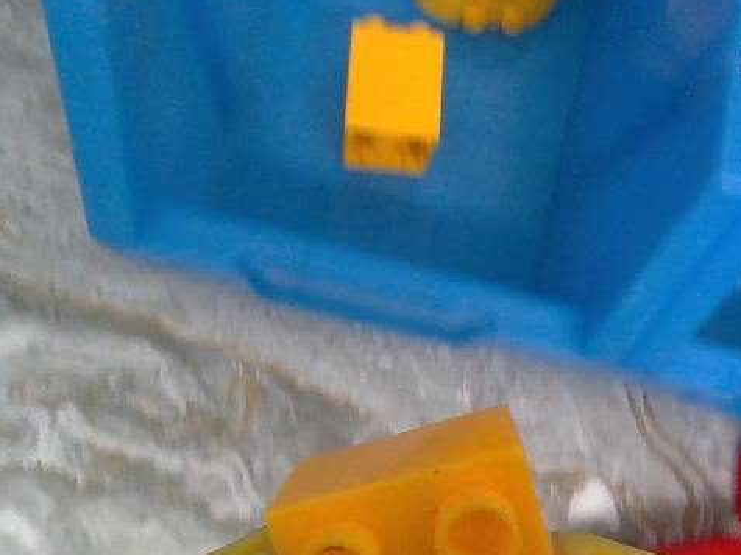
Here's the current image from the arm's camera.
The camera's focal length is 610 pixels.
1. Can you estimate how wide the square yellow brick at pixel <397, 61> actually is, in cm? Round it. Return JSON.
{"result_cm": 3}
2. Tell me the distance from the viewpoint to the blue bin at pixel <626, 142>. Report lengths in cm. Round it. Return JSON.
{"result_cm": 19}
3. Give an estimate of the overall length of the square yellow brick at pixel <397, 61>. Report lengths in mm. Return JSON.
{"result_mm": 49}
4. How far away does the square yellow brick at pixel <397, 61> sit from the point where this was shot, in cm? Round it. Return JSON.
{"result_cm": 20}
